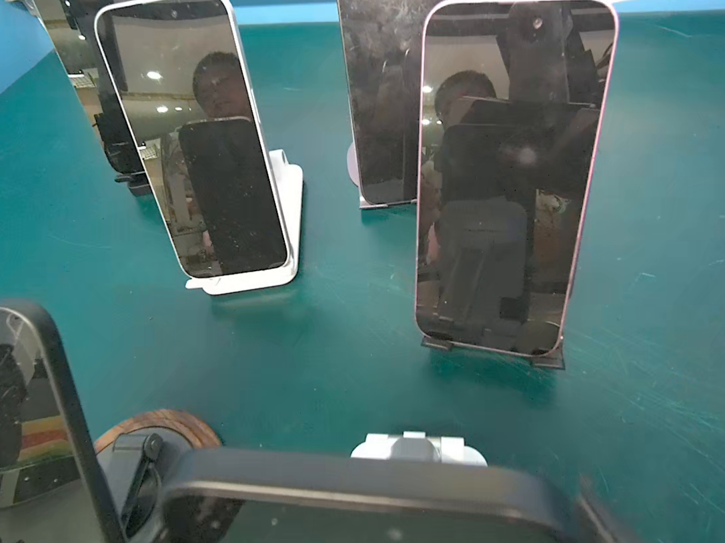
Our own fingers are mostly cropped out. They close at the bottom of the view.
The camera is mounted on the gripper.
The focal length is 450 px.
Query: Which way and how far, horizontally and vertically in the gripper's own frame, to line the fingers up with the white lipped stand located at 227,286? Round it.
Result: 9 centimetres to the left; 6 centimetres down
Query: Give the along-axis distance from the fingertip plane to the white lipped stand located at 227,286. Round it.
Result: 20 centimetres
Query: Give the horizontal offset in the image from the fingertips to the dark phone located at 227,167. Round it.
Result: 8 centimetres to the left
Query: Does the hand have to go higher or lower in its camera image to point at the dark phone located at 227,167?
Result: up
